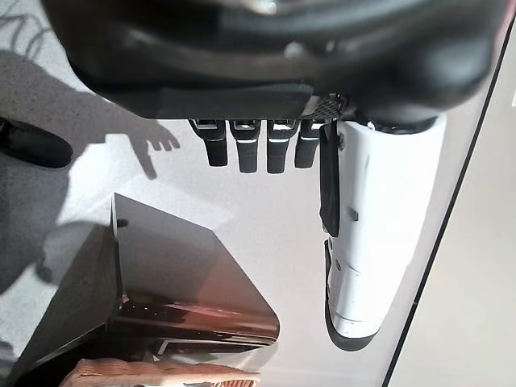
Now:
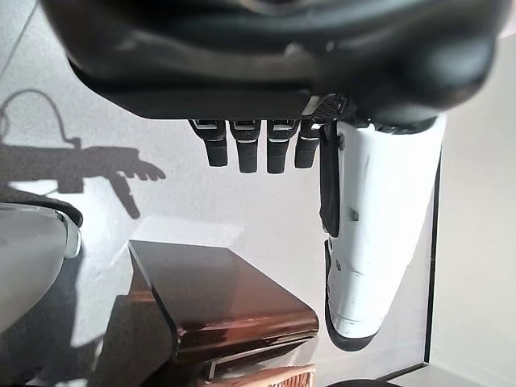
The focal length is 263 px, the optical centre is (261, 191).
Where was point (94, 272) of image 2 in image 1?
[70, 214]
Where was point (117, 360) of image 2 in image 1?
[68, 309]
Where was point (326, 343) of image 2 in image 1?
[286, 353]
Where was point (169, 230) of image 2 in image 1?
[158, 194]
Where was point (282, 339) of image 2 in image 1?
[236, 337]
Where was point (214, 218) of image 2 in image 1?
[207, 197]
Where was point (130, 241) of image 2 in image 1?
[114, 194]
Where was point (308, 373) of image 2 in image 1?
[251, 381]
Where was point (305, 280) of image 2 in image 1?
[280, 285]
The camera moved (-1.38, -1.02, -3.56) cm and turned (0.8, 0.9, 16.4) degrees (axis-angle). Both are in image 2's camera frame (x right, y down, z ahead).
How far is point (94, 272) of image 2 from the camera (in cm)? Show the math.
Same point in image 1: (70, 214)
Lens distortion: small
Without the rotation = (70, 214) rotated by (-0.8, -0.9, -16.4) degrees = (78, 272)
Disparity in x = 78 − 94 = -16 px
Pixels from centre = 78 − 261 = -183 px
Depth = (focal length × move right − pixels from centre × move ahead) / disparity = (263 × (-1.38) − (-183) × (-3.56)) / (-16) = (-362.94 − 651.48) / (-16) = -1014.42 / (-16) = 63.4 cm
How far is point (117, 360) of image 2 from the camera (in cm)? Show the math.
Same point in image 1: (68, 309)
Lens distortion: small
Without the rotation = (68, 309) rotated by (-0.8, -0.9, -16.4) degrees = (103, 366)
Disparity in x = 103 − 117 = -14 px
Pixels from centre = 103 − 261 = -158 px
Depth = (focal length × move right − pixels from centre × move ahead) / disparity = (263 × (-1.38) − (-158) × (-3.56)) / (-14) = (-362.94 − 562.48) / (-14) = -925.42 / (-14) = 66.1 cm
